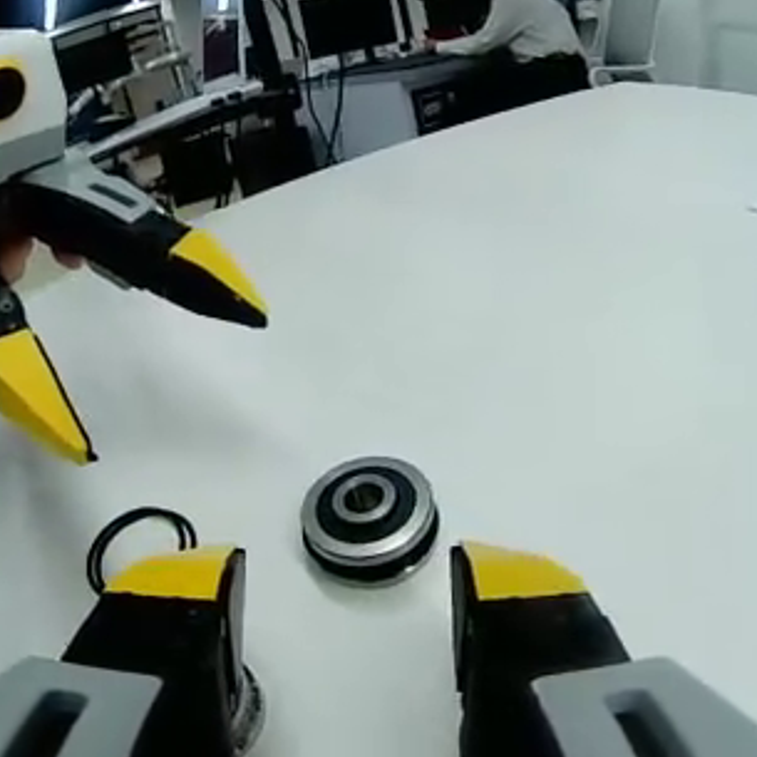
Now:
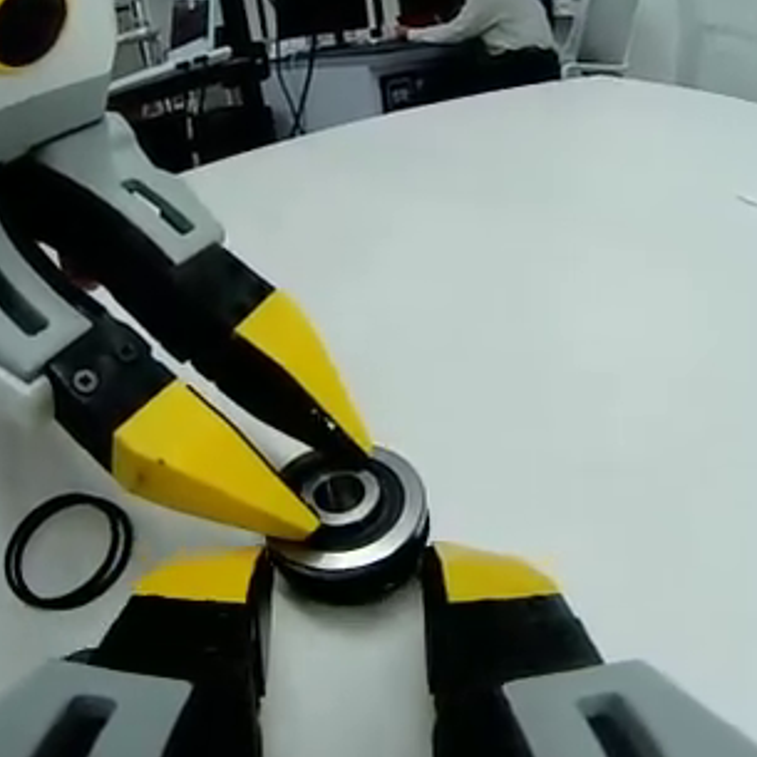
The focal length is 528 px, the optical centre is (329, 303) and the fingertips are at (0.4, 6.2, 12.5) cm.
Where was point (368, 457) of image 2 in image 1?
[386, 467]
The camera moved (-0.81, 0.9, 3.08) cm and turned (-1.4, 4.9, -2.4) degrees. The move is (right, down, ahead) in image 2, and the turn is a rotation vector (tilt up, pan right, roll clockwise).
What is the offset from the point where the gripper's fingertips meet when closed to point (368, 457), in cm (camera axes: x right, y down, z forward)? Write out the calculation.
Same point in image 1: (386, 467)
Lens distortion: small
With the camera's turn undone = (386, 467) rotated by (1.4, -4.9, 2.4) degrees = (334, 453)
Parallax in x = 334 - 368 = -34 px
Pixels from centre = 334 - 329 = 5 px
Depth = (focal length * move right - pixels from centre * move ahead) / parallax = (528 * (-0.81) - 5 * 3.08) / (-34) = (-427.68 - 15.4) / (-34) = -443.08 / (-34) = 13.0 cm
Right of the camera = (x - centre x) * depth / focal length = (368 - 329) * 13.0 / 528 = 1.0 cm
Down from the camera = (y - centre y) * depth / focal length = (457 - 303) * 13.0 / 528 = 3.8 cm
From the fingertips = (right, down, depth) - fingertips = (1.0, 3.8, 13.0) - (0.4, 6.2, 12.5) = (0.6, -2.4, 0.5) cm
If I closed now, would that point be between the fingertips? no
